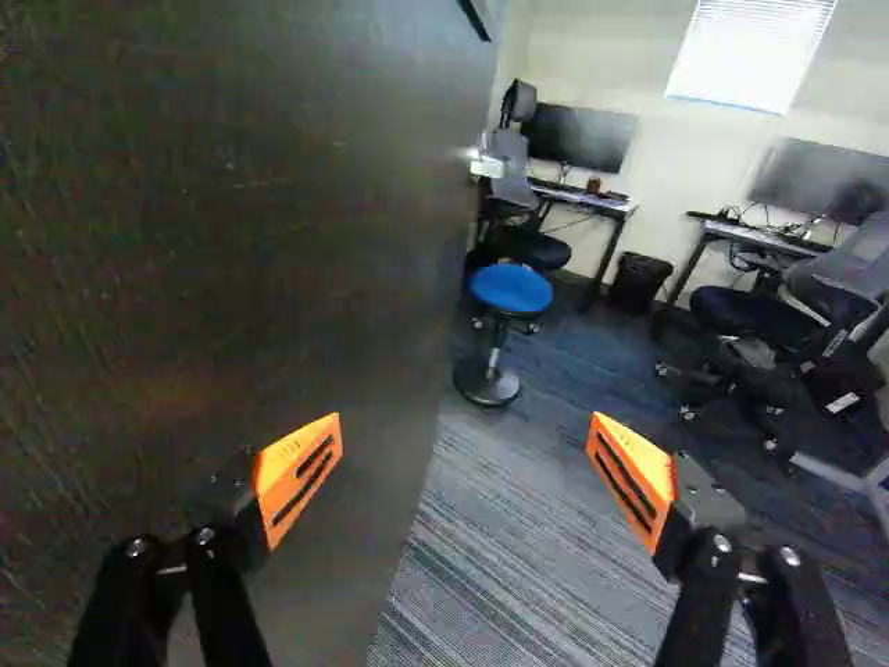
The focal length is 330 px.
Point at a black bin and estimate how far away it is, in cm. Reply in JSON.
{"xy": [639, 284], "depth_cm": 253.2}
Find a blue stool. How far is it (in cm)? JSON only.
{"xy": [511, 289], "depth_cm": 124.2}
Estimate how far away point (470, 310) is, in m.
2.246
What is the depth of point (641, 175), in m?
2.432
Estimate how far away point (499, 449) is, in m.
1.307
